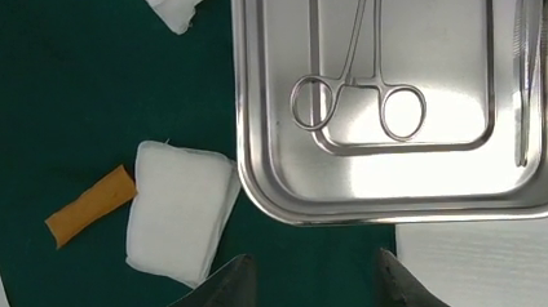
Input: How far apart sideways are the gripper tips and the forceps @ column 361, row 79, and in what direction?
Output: Right: 0.8 in.
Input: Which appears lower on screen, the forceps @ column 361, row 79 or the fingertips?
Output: The fingertips.
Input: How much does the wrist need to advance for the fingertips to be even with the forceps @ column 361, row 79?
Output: Approximately 5.3 in.
